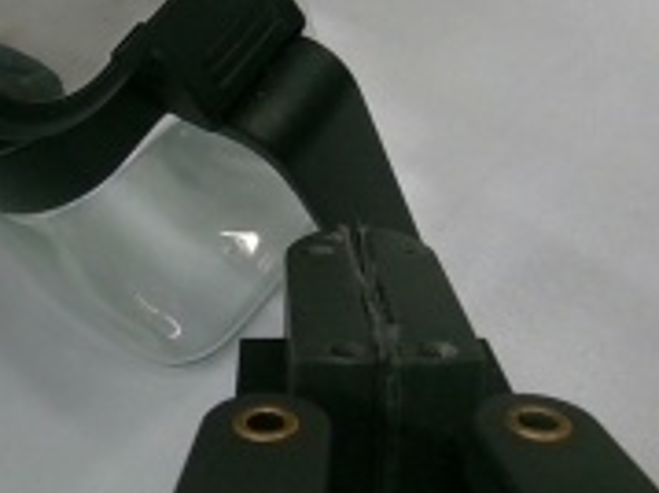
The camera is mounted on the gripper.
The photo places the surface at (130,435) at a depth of seventeen centimetres.
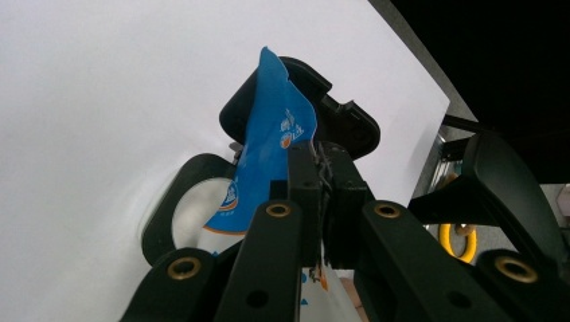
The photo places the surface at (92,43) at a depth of twenty-three centimetres.
